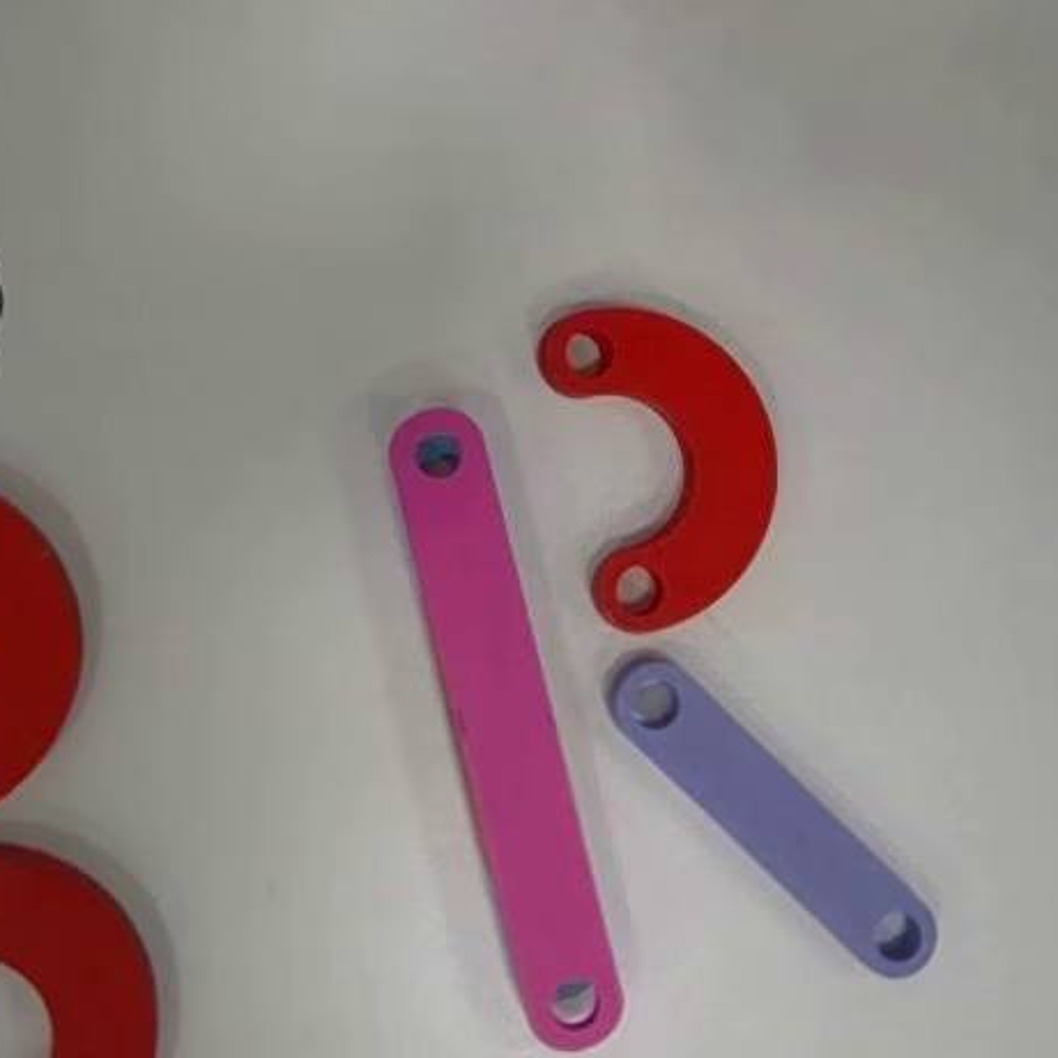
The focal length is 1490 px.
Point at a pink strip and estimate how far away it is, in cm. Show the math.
Location: (477, 619)
Opposite edges: (427, 413), (582, 1047)
Size in pixels = √((582 - 427)² + (1047 - 413)²) = 653 px
Real size ≈ 13.2 cm
Depth = focal length · real size / size in pixels = 1490 · 13.2 / 653 = 30.1 cm
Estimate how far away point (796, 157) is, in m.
0.33
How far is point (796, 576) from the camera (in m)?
0.32
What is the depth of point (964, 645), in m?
0.32
